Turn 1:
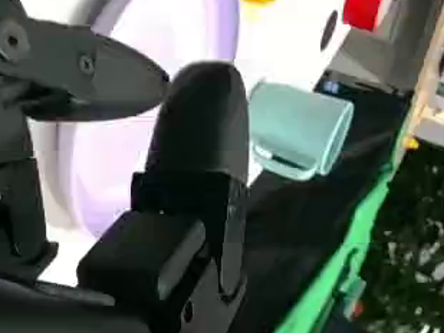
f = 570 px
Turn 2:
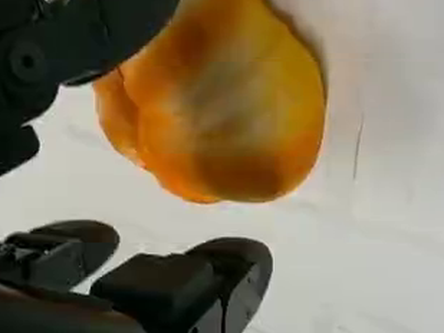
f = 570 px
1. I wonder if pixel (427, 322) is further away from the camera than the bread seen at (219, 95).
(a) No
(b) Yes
b
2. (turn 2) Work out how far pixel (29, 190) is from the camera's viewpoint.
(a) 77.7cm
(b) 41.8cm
b
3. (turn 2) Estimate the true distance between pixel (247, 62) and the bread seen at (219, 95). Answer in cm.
1.3cm
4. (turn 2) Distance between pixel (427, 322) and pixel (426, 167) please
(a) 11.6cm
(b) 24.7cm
a
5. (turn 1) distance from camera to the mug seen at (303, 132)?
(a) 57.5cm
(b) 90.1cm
a
